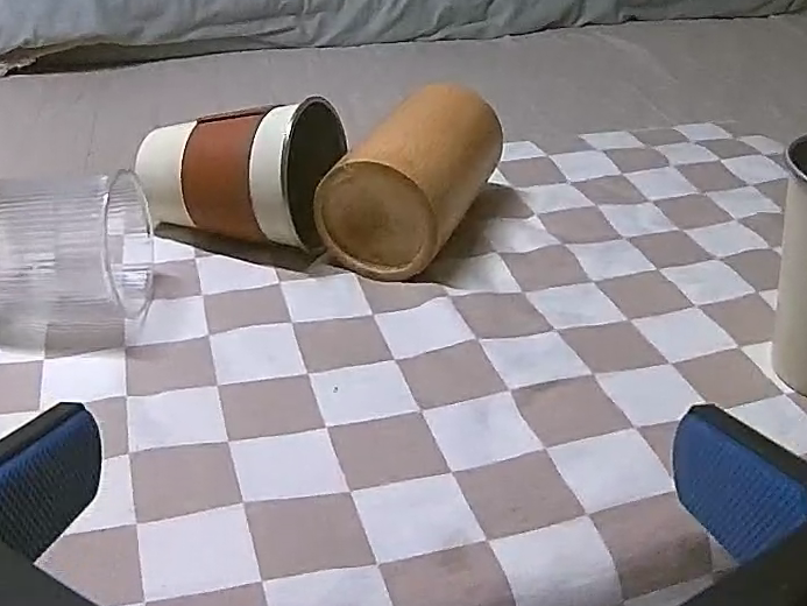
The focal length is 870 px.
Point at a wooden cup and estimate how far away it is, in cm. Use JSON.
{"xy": [398, 196], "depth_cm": 42.0}
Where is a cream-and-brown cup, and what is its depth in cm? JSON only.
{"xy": [236, 175], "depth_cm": 43.8}
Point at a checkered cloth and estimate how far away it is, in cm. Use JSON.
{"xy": [333, 459], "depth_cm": 32.4}
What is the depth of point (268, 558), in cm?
27.6
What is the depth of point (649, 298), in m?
0.43
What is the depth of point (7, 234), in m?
0.37
